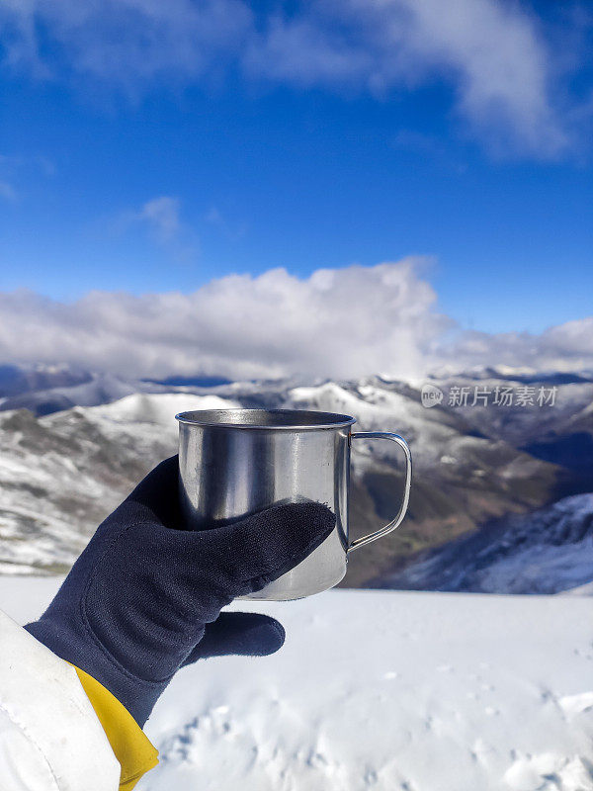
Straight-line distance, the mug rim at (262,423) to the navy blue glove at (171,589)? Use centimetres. 10.1cm
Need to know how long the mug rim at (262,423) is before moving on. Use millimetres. 92mm
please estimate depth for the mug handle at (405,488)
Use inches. 13.1in
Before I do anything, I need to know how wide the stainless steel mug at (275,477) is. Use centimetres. 8.4cm
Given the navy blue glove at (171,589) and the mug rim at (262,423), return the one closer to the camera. The navy blue glove
